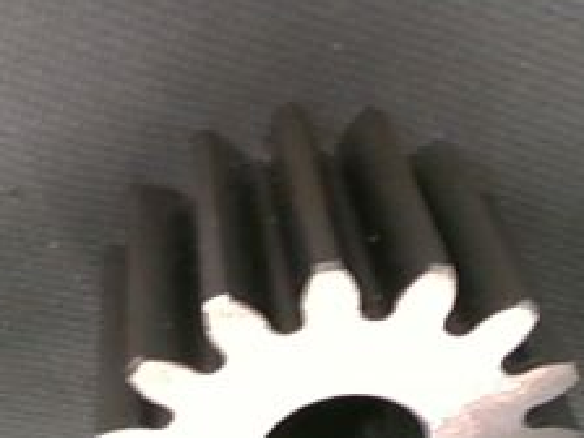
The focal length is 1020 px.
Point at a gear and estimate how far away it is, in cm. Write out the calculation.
Position in the image: (321, 324)
Opposite edges: (123, 361), (517, 361)
Size in pixels = 517 - 123 = 394 px
True size ~ 3.1 cm
Distance = focal length * true size / size in pixels = 1020 * 3.1 / 394 = 8.0 cm
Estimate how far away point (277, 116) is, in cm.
9.6
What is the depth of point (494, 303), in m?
0.076
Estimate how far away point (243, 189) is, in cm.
9.0
